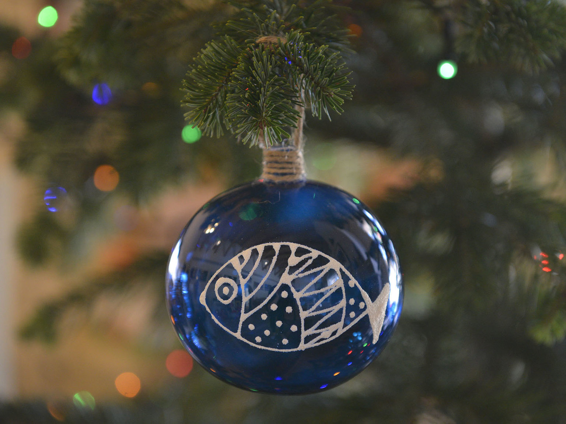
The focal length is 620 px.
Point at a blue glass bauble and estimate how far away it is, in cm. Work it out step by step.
Pixel: (283, 286)
Edge pixels: (166, 284), (402, 289)
Size in pixels = sqrt((402 - 166)**2 + (289 - 284)**2) = 236 px
True size ~ 8.3 cm
Distance from the camera = focal length * true size / size in pixels = 620 * 8.3 / 236 = 21.8 cm
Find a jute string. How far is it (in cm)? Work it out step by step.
Pixel: (285, 154)
Edge pixels: (276, 35), (286, 181)
Size in pixels = sqrt((286 - 276)**2 + (181 - 35)**2) = 146 px
True size ~ 5.6 cm
Distance from the camera = focal length * true size / size in pixels = 620 * 5.6 / 146 = 23.8 cm
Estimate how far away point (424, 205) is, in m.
0.330
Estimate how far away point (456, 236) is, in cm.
30.8
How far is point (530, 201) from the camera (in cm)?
31.1
